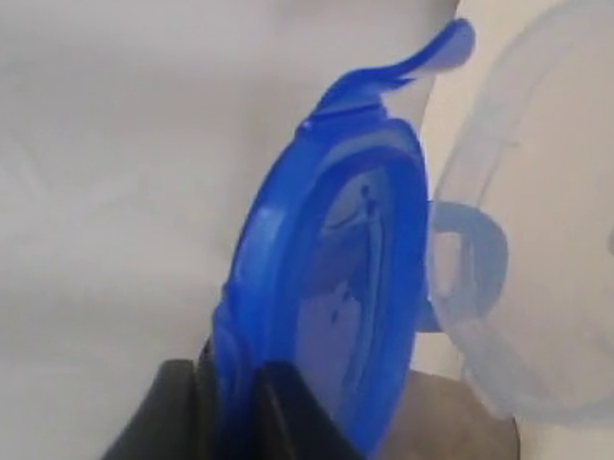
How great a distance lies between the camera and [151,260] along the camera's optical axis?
522 mm

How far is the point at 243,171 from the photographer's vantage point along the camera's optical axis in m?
0.527

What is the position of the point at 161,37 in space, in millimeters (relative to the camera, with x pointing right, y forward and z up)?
(-87, 487, 115)

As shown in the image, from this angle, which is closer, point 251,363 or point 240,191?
point 251,363

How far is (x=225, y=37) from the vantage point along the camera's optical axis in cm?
50.0

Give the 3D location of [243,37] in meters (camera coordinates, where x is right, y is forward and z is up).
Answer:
(-0.039, 0.504, 0.117)

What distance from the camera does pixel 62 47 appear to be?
0.470 metres

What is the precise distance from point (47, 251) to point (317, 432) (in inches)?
17.07

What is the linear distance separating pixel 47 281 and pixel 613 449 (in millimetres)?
329

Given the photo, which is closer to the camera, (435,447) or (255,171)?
(435,447)

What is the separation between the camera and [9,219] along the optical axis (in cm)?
48.5

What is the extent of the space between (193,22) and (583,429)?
30.7cm

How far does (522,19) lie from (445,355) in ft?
0.629

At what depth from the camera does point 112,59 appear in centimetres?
48.1

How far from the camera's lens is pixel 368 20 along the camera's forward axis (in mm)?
526

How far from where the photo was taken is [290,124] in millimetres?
528

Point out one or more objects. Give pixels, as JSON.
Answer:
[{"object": "blue lid", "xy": [325, 296]}]

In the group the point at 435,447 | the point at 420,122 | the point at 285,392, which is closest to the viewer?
the point at 285,392
